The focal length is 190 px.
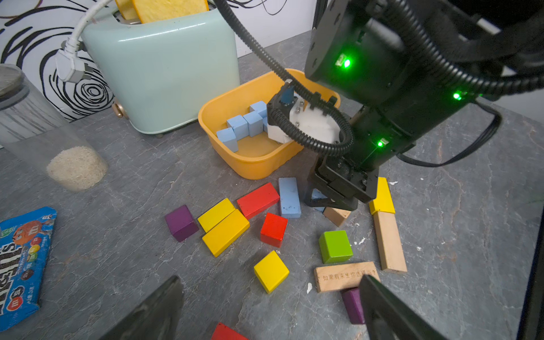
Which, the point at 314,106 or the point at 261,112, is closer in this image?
the point at 314,106

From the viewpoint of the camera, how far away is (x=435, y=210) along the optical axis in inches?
11.82

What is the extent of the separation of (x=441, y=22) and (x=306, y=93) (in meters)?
0.11

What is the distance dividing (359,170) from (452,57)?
0.11 metres

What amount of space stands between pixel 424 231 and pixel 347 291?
0.16m

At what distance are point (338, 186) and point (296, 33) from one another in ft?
2.34

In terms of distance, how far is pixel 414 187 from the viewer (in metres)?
0.32

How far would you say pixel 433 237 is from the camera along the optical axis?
27.5 centimetres

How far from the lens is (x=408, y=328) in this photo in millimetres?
62

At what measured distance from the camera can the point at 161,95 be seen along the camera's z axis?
1.031 ft

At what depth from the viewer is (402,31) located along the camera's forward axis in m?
0.11

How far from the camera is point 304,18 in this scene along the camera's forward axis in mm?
702

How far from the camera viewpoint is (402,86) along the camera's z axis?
0.458 ft

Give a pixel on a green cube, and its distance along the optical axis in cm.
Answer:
(336,245), 23.5 cm

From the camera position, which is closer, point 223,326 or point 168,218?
point 223,326

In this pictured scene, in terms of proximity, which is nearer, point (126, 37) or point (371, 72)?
point (371, 72)

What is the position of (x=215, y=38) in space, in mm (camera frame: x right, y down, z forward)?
(-92, -207, 316)

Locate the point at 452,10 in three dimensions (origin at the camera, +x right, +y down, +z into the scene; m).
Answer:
(0.103, -0.085, 0.107)
